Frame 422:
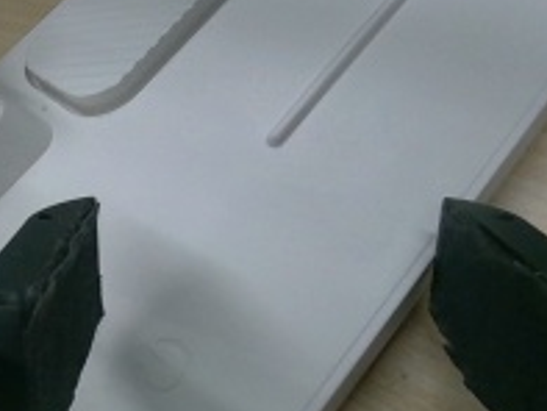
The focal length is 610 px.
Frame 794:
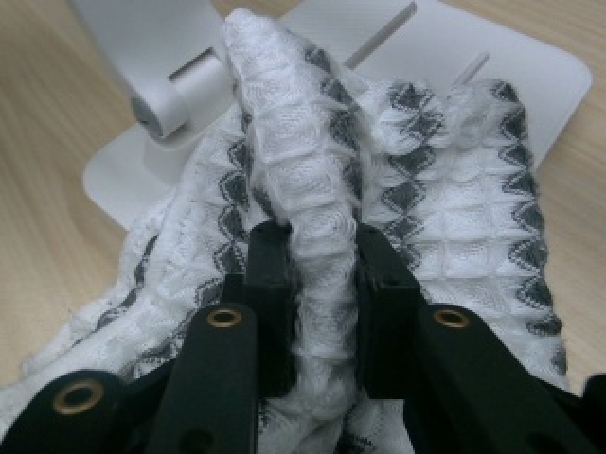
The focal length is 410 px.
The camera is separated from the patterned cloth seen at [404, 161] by 10.9 cm.
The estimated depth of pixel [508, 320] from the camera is 9.5 cm.
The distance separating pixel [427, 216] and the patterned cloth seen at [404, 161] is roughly 1.5 cm.
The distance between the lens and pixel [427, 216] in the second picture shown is 10.7 cm.
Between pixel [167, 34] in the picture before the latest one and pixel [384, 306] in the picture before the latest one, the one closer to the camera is pixel [384, 306] in the picture before the latest one.
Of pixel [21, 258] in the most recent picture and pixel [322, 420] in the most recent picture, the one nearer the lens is pixel [322, 420] in the most recent picture.
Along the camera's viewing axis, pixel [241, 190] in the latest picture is 9.8 cm out.
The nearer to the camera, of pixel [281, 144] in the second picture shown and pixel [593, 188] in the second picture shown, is pixel [281, 144] in the second picture shown.
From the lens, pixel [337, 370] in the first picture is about 9.3 cm away.
